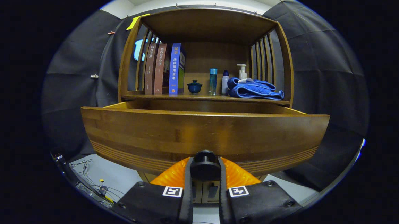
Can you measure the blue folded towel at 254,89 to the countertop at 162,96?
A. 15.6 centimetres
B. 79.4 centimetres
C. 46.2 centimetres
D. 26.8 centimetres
D
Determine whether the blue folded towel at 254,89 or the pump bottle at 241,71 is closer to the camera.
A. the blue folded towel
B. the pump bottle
A
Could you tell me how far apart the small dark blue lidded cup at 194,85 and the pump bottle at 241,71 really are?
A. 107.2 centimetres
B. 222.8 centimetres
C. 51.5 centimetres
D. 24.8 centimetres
D
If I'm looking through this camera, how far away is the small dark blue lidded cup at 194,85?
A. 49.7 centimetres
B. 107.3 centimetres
A
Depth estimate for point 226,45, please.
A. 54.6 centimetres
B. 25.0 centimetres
A
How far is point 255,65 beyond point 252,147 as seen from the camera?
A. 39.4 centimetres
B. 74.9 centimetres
A
